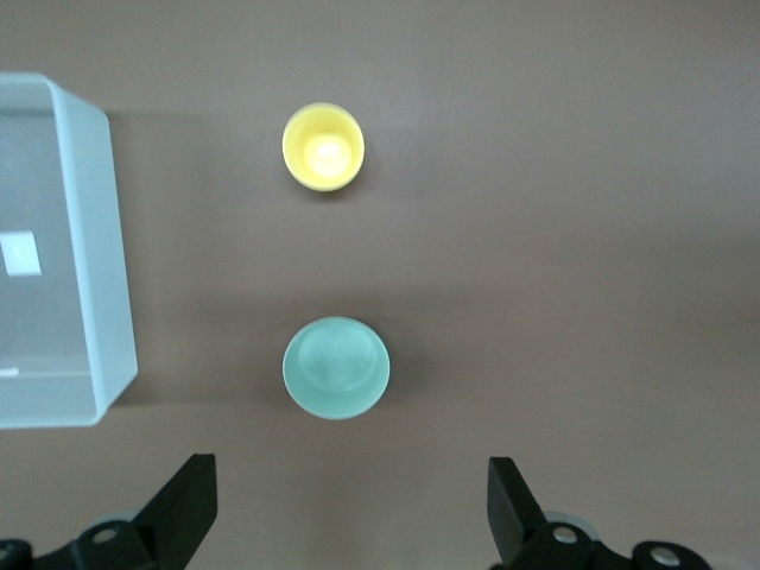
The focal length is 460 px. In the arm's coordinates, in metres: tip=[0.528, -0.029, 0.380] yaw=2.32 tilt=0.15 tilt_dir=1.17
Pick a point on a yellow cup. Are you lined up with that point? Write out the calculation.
Yellow cup: pixel (323, 141)
Going straight down, the gripper lands at: (354, 271)
Gap right in the picture ≈ -0.030 m
Gap up in the picture ≈ 0.145 m
Picture right, in the arm's axes = (cos(yaw), sin(yaw)) = (cos(2.32), sin(2.32)) = (-0.681, 0.732)
Picture up, in the arm's axes = (-sin(yaw), cos(yaw)) = (-0.732, -0.681)
Move = gap right × picture right + gap up × picture up = -0.030 × (-0.681, 0.732) + 0.145 × (-0.732, -0.681) = (-0.086, -0.121) m
Target = tip + move = (0.528, -0.029) + (-0.086, -0.121) = (0.442, -0.150) m
Distance to move = √((-0.086)² + (-0.121)²) = 0.148 m
Lined up (within 0.02 m)? 0.148 ≥ 0.02, so no
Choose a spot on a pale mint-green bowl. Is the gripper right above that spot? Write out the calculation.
Pale mint-green bowl: pixel (336, 362)
Going straight down, the gripper lands at: (354, 271)
Gap right in the picture ≈ -0.026 m
Gap up in the picture ≈ -0.113 m
Picture right, in the arm's axes = (cos(yaw), sin(yaw)) = (cos(2.32), sin(2.32)) = (-0.681, 0.732)
Picture up, in the arm's axes = (-sin(yaw), cos(yaw)) = (-0.732, -0.681)
Move = gap right × picture right + gap up × picture up = -0.026 × (-0.681, 0.732) + (-0.113) × (-0.732, -0.681) = (0.100, 0.058) m
Target = tip + move = (0.528, -0.029) + (0.100, 0.058) = (0.628, 0.029) m
Distance to move = √(0.100² + 0.058²) = 0.116 m
Lined up (within 0.02 m)? 0.116 ≥ 0.02, so no
